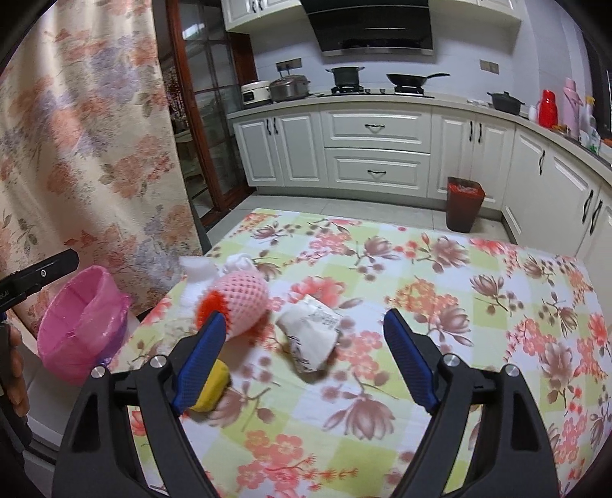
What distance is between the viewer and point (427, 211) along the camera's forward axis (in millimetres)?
1526

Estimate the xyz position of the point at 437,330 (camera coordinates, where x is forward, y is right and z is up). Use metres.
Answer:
(0.243, 0.161, -0.095)

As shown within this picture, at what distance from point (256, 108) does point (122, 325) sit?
1.726 meters

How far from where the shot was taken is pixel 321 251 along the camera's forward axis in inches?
15.54

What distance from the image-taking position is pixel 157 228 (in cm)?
57.1

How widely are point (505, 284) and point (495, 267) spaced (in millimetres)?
40

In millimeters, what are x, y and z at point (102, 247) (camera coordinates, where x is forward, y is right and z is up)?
(398, -471, 10)

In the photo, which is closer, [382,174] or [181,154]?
[382,174]

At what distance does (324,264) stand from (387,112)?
1.326m

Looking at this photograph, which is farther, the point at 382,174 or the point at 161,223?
the point at 382,174

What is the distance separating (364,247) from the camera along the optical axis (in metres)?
0.385

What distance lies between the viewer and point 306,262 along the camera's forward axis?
0.379 m

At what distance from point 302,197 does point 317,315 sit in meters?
1.765

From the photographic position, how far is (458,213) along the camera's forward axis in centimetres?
123.3

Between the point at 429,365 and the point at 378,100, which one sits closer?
the point at 429,365

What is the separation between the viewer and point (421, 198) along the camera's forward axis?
1.509 meters

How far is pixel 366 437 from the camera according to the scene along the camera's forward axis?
0.167m
